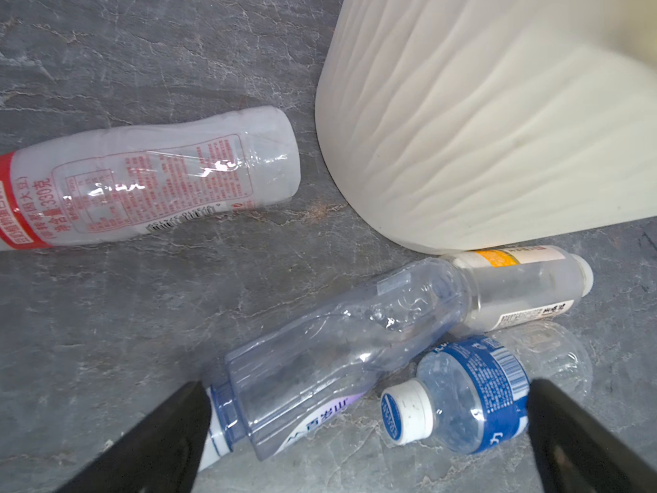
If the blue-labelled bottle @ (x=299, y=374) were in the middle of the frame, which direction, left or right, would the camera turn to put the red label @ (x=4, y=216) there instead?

left

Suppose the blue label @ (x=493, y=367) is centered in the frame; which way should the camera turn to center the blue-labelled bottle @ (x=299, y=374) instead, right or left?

left

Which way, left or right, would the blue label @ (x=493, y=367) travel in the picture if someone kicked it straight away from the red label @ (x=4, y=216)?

right

